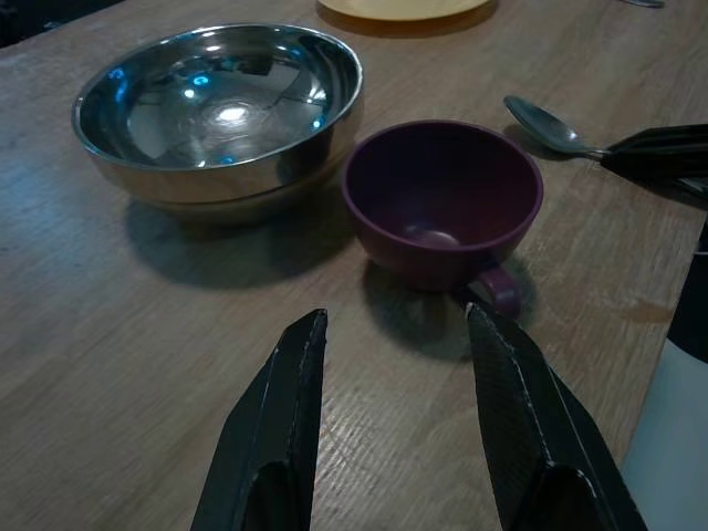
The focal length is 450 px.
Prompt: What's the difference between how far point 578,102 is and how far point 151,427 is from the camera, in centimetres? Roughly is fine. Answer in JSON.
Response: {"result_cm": 17}

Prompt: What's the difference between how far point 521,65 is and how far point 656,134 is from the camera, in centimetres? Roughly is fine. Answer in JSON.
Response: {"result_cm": 12}

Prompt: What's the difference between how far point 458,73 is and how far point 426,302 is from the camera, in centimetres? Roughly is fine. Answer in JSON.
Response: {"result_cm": 16}

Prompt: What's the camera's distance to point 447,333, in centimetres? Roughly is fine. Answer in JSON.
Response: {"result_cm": 27}

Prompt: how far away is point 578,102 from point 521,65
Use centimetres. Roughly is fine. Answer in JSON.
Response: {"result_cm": 7}

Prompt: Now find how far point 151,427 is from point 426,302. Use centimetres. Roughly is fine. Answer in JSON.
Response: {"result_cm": 17}

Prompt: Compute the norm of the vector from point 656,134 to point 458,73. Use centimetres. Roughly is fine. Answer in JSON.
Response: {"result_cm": 19}

